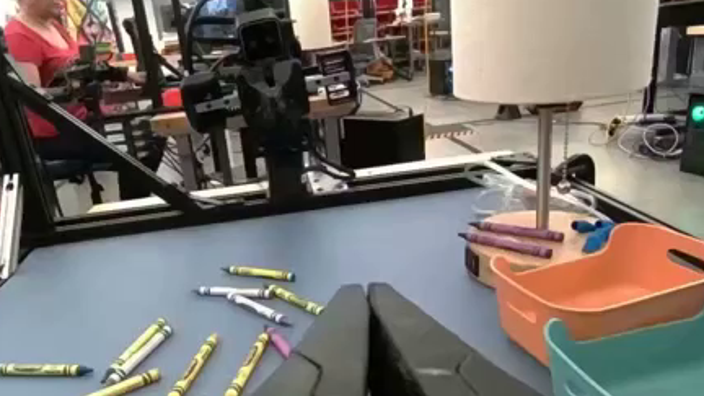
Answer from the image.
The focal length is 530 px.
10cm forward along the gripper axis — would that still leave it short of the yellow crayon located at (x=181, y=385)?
yes
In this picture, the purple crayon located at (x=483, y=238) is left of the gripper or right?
Easy: right.
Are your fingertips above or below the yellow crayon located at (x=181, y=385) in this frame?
In the frame, the fingertips are above the yellow crayon located at (x=181, y=385).
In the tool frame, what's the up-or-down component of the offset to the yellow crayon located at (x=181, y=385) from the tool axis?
Moving 18.8cm down aligns it.
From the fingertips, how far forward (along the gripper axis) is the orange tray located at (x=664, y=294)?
Estimated 19.4cm.
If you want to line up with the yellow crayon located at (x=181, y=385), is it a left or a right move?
Left!
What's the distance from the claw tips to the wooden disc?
40.0cm from the fingertips.
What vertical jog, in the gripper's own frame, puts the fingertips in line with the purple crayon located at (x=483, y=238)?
You'd move 12.7cm down.
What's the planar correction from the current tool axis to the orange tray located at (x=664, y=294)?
Move the gripper 20.5cm right and 9.6cm down.
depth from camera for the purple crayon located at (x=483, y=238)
Its depth is about 49.5cm.
